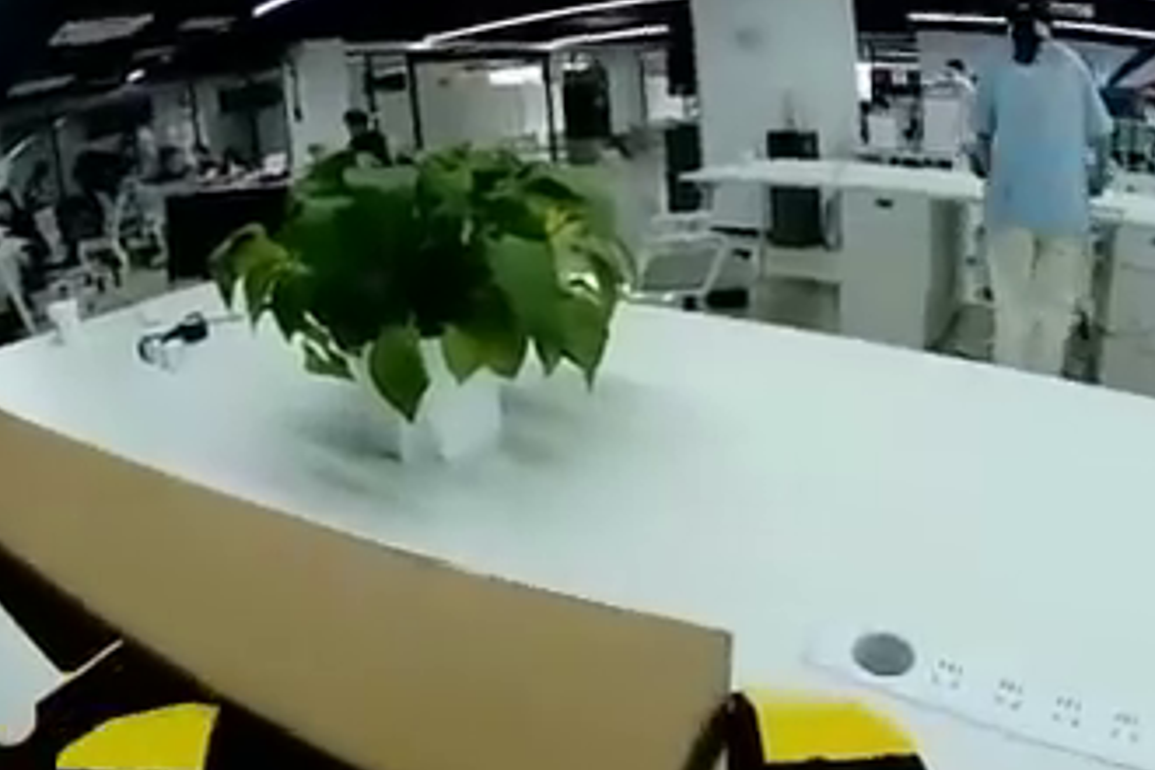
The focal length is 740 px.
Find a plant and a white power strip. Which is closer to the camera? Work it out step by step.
Plant: at (481, 253), depth ≈ 58.7 cm
White power strip: at (953, 677), depth ≈ 34.3 cm
Depths: 34.3 < 58.7
Closer: white power strip
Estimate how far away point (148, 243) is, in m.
5.080
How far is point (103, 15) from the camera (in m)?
4.925
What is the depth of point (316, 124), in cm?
563.2
